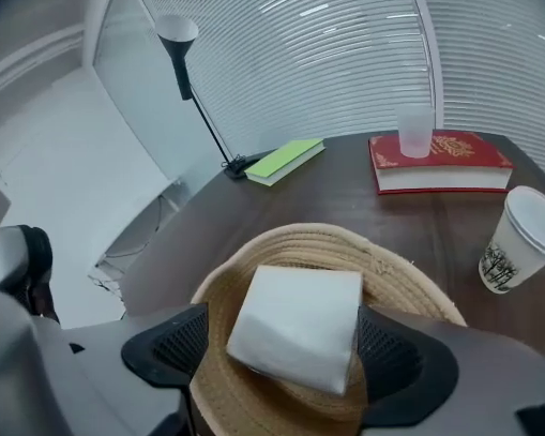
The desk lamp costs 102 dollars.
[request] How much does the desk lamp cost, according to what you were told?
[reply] 102 dollars
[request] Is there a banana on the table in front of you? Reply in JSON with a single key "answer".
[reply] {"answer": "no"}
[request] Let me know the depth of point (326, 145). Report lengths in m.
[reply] 0.527
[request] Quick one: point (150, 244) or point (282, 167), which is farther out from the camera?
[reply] point (150, 244)
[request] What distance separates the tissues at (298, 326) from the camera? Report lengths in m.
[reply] 0.100
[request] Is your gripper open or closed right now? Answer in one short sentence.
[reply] My gripper is open, with its two fingers spread apart.
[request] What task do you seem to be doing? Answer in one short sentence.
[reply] I seem to be moving a white, block-shaped package into or out of a woven straw hat or basket.
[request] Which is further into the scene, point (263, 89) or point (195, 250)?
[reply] point (263, 89)
